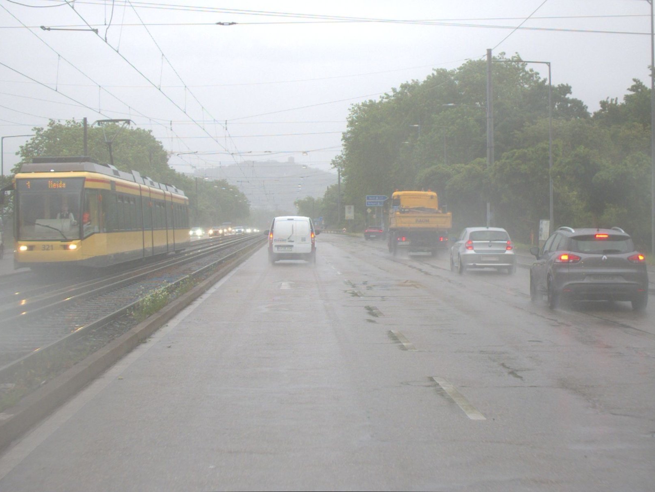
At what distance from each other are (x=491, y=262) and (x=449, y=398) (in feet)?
97.2

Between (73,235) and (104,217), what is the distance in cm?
156

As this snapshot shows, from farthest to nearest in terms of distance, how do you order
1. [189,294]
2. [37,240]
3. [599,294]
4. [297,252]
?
1. [297,252]
2. [37,240]
3. [189,294]
4. [599,294]

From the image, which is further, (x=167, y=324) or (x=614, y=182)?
(x=614, y=182)

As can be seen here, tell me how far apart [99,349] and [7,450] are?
7.17 metres

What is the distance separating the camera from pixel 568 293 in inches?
965

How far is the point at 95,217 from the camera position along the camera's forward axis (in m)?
41.5

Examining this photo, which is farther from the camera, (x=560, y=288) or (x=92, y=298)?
(x=92, y=298)

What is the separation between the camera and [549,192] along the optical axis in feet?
220

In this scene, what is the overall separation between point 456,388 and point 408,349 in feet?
12.7

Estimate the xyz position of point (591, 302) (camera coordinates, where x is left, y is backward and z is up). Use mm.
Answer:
(-4047, -21516, -860)

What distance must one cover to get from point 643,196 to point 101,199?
23.0 metres

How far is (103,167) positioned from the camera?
135 ft

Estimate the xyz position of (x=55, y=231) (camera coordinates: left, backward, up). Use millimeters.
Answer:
(7819, -40295, 410)

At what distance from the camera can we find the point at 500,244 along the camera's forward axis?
136 ft

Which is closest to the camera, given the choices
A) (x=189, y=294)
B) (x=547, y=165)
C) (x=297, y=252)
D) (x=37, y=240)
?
(x=189, y=294)

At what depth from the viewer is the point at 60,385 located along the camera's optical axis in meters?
12.4

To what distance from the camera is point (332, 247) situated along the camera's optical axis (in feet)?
165

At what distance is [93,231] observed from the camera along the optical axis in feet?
132

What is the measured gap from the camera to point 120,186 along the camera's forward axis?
42.1 metres

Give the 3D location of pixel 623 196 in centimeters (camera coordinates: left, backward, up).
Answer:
(-1153, -5475, 193)

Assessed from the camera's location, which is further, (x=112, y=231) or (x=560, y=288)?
(x=112, y=231)

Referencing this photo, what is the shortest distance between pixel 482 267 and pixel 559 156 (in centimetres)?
2562
